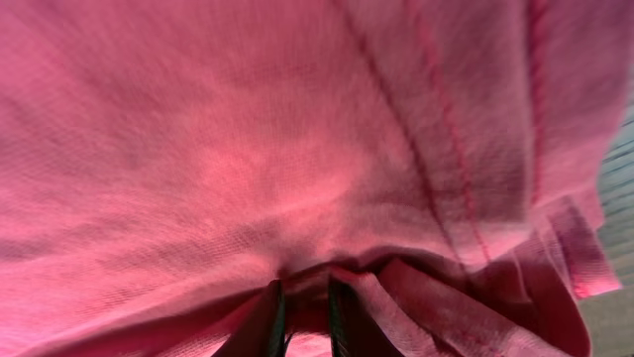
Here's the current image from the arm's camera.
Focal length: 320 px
- camera depth of point (162, 154): 6.1 cm.
- straight-line distance point (264, 329) to point (435, 226): 5.0 cm.
- more distant: point (264, 329) or point (435, 226): Point (435, 226).
- estimated depth of point (316, 146): 6.4 cm.
- estimated depth of point (212, 321): 11.0 cm.
- point (399, 251) depth: 9.2 cm.
